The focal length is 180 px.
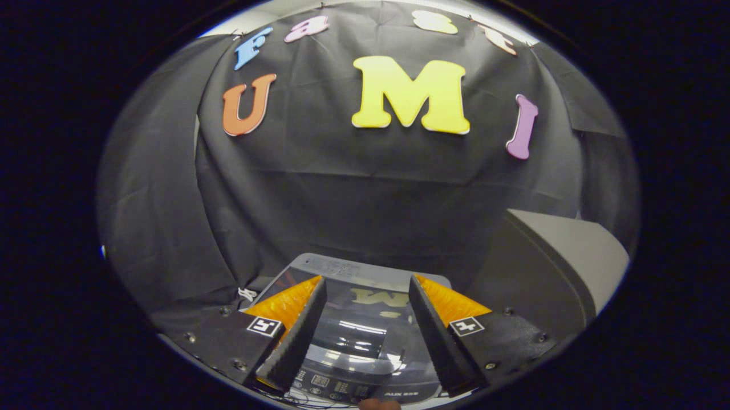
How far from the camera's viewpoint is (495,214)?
52.2 centimetres

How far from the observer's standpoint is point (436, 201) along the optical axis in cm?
54.4

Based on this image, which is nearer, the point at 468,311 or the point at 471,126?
the point at 468,311

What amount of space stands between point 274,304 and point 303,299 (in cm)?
2.3

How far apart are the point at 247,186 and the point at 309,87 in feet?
1.573

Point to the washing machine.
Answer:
(341, 267)

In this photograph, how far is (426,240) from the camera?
590 mm

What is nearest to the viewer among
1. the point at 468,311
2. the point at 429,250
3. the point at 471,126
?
the point at 468,311

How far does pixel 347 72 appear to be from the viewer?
0.424 m

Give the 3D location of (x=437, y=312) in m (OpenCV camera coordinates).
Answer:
(0.042, 0.076, 0.091)

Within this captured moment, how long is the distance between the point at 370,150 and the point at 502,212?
50.2 centimetres

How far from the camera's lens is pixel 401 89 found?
0.431 metres

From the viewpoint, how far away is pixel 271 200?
61.5 cm

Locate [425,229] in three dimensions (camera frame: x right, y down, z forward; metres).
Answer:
(0.179, 0.082, 0.577)

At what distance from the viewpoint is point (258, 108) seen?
1.622 ft

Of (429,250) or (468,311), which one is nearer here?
(468,311)

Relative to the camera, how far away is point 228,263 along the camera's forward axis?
2.246 feet

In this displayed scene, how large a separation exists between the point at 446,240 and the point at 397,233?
0.173 meters
